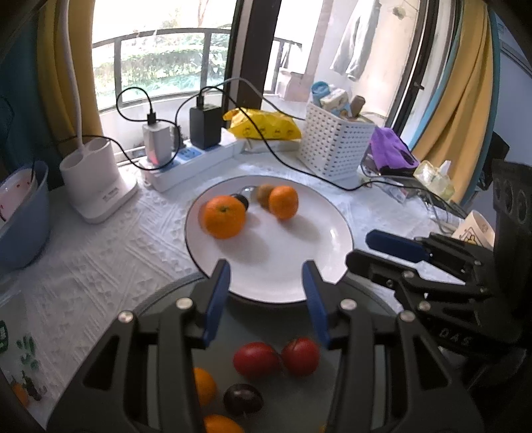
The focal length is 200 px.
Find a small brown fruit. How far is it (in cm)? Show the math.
Location: (265, 190)
Edges: (261, 206), (266, 183)
Span in pixels = √((266 - 261)² + (206 - 183)²) = 24 px
True span ≈ 2.9 cm
Distance from the camera = focal length × true span / span in pixels = 200 × 2.9 / 24 = 24.2 cm
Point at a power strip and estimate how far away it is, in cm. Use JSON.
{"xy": [191, 161], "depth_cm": 28.1}
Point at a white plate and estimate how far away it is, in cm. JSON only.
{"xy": [266, 256], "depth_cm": 20.8}
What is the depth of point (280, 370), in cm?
13.1
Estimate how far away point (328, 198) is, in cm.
30.1
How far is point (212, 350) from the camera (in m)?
0.14
